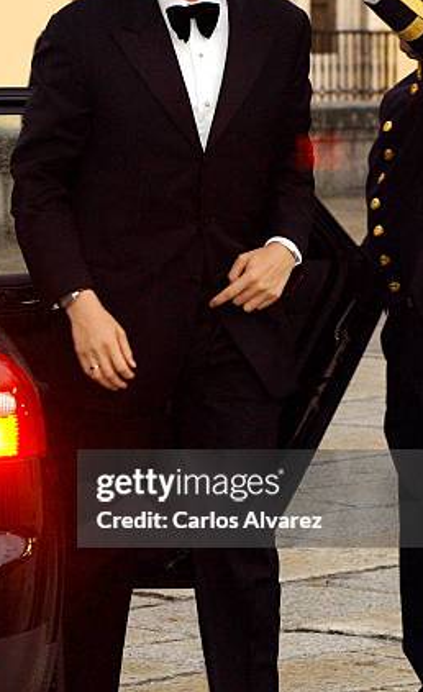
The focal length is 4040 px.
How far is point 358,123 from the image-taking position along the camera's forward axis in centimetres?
3780

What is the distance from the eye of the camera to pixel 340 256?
7.83 meters

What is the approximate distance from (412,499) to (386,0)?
1105 millimetres

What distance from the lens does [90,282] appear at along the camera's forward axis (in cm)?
729

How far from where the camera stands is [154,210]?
731 centimetres

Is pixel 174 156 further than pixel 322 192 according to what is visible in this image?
No

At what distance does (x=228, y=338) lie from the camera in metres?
7.35

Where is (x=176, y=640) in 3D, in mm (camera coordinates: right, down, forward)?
(-81, 678, 9313)

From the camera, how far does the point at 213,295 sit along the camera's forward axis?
7360 mm

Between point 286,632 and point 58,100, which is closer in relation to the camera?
point 58,100

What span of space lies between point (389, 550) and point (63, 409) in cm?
368

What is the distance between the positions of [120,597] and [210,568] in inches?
13.0

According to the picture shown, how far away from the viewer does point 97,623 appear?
7620mm

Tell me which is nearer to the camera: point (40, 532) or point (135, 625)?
point (40, 532)

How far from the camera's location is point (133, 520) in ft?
24.5

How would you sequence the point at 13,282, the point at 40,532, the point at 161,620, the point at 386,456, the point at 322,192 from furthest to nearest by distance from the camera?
the point at 322,192, the point at 386,456, the point at 161,620, the point at 13,282, the point at 40,532

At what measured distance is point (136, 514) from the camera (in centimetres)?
747

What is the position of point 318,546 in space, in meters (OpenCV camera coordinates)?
(0.30, 0.56, 11.24)

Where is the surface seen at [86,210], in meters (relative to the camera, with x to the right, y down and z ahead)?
(-0.23, -0.25, 7.37)

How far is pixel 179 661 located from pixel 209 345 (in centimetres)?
175

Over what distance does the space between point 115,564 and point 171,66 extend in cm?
94

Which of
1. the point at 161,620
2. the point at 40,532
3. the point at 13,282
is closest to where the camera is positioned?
the point at 40,532

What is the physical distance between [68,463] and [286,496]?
16.7 inches
